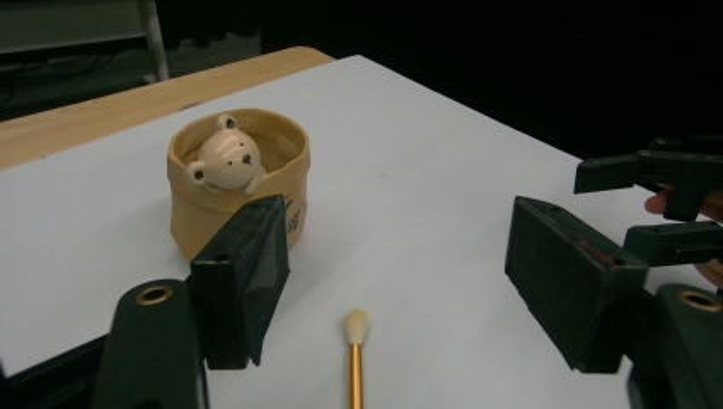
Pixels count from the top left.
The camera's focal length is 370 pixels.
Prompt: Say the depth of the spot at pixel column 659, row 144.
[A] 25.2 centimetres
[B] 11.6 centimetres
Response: A

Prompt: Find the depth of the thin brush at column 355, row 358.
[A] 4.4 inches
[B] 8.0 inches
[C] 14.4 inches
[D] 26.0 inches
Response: B

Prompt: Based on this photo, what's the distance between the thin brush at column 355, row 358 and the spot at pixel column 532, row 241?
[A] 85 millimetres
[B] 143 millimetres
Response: B

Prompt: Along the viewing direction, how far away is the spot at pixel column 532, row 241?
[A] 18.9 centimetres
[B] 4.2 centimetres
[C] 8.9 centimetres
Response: C

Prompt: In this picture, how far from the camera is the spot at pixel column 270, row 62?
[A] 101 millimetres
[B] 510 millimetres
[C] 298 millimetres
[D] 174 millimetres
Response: B

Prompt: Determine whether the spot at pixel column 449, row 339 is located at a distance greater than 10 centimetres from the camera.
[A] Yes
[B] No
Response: A

